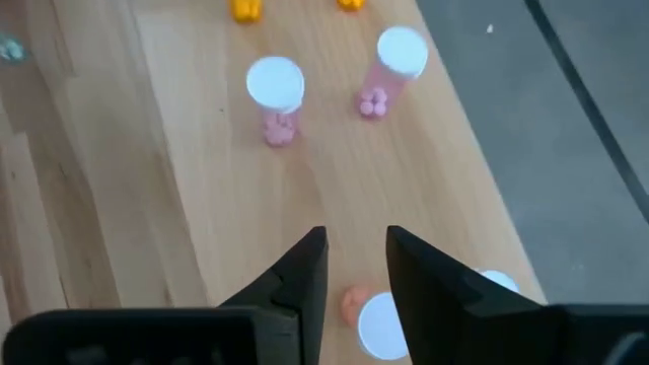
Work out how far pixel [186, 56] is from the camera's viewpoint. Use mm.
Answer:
Close to 211 millimeters.
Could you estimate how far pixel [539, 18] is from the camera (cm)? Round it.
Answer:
154 centimeters.
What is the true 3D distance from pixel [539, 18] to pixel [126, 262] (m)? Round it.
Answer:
My estimate is 1.91 meters.
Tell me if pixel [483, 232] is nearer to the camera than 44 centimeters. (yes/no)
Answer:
Yes.
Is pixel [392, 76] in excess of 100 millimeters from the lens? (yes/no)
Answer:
Yes.
